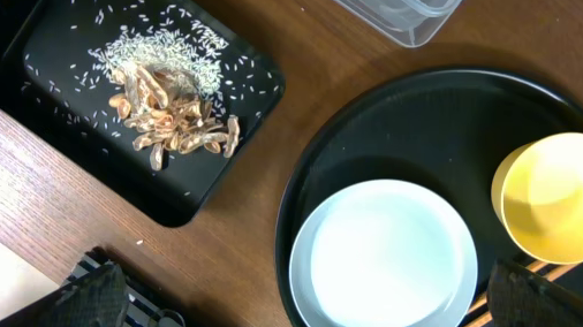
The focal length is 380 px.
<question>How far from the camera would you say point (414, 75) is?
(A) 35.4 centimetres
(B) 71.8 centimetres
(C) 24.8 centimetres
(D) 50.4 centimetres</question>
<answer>(A)</answer>
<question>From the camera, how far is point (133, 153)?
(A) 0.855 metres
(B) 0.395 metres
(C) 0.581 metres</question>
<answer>(B)</answer>
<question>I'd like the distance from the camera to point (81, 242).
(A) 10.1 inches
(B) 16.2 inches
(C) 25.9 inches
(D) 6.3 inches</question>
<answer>(B)</answer>
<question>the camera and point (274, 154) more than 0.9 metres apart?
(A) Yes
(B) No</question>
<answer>(B)</answer>
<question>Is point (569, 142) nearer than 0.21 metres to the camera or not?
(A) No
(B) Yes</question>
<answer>(A)</answer>
